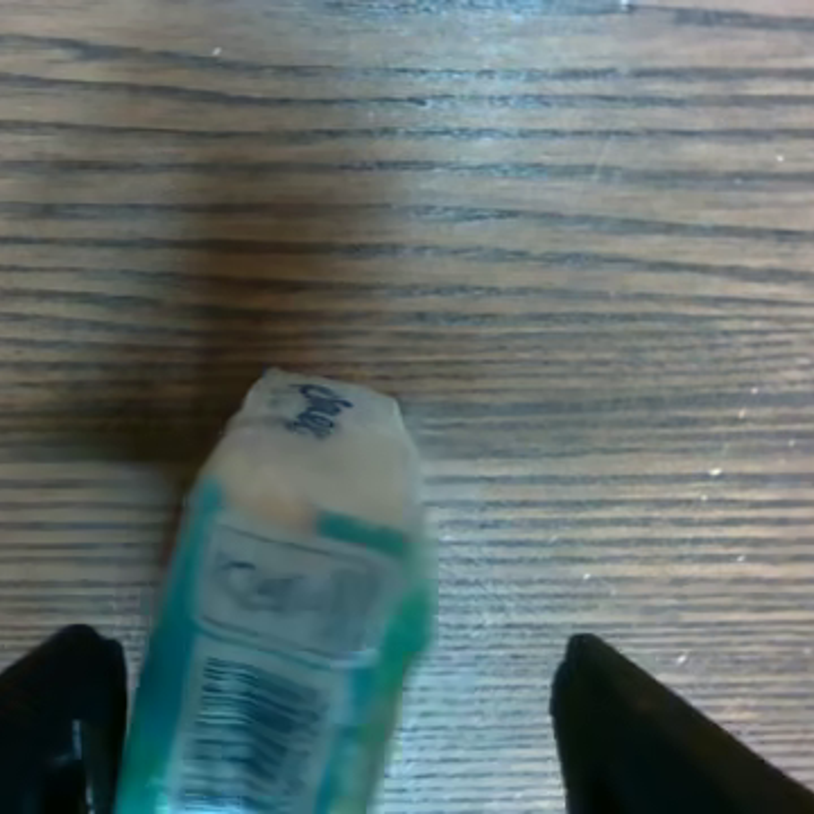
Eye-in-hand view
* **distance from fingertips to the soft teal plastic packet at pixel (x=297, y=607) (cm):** 3
